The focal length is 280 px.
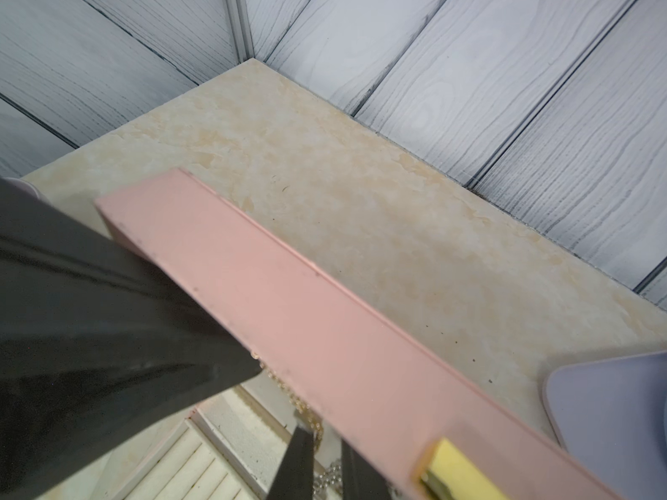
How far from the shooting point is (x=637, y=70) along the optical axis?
0.878 feet

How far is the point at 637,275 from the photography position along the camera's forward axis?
1.101 ft

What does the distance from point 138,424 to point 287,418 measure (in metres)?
0.143

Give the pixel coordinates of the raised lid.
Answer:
[298,312]

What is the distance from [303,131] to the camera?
45.7 centimetres

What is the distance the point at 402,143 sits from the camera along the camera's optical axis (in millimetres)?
446

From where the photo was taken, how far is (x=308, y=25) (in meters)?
0.446

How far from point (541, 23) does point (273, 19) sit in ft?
1.260

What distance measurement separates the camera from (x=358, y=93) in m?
0.453

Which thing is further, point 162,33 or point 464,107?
point 162,33

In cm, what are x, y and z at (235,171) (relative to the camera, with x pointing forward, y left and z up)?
(40.8, 14.1, 10.4)

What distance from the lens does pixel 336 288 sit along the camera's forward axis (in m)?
0.073

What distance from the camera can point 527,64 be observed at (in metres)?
0.314

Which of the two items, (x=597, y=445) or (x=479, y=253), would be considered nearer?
(x=597, y=445)

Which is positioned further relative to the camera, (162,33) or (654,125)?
(162,33)

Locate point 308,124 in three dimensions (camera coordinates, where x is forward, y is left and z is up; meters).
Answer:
(0.467, 0.041, 0.187)

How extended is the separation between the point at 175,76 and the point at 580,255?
0.677 meters

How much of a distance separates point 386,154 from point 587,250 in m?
0.279
